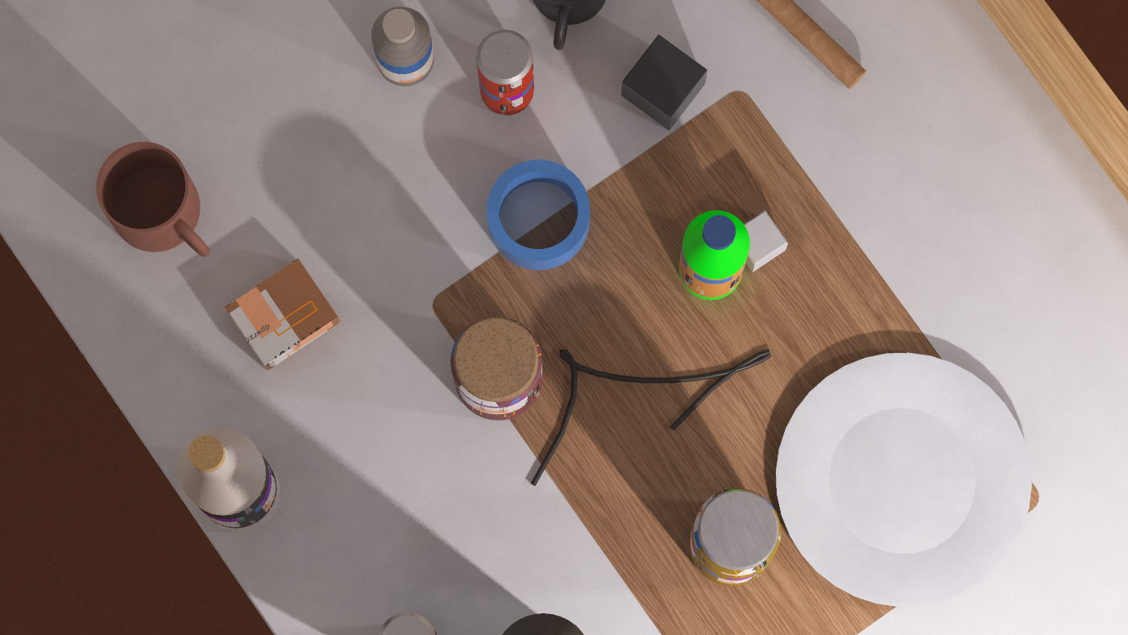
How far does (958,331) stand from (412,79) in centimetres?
58.2

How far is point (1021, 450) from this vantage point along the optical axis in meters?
3.093

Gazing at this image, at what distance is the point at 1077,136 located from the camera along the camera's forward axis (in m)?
3.162

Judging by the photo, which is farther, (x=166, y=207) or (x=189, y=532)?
(x=189, y=532)

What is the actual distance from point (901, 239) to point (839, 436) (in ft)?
0.667

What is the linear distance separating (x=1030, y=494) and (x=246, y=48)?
87.6 centimetres

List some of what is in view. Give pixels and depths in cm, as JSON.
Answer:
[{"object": "block", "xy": [664, 82], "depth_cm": 311.2}, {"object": "jar", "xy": [497, 367], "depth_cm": 300.5}]

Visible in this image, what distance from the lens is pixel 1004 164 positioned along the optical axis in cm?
315.8

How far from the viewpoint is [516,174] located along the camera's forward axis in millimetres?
3107

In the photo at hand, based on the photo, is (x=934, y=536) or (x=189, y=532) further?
(x=189, y=532)

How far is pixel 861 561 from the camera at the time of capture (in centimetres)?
308.2

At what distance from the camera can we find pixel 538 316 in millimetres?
3133

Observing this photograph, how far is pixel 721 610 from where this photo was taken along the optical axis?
308.4cm

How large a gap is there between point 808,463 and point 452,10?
1.855 feet

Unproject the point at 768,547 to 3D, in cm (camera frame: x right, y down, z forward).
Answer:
(18.6, 20.9, 295.1)

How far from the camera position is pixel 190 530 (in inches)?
156.05

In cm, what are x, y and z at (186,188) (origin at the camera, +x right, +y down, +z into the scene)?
(-35.5, -12.1, 305.4)

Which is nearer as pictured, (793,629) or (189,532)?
(793,629)
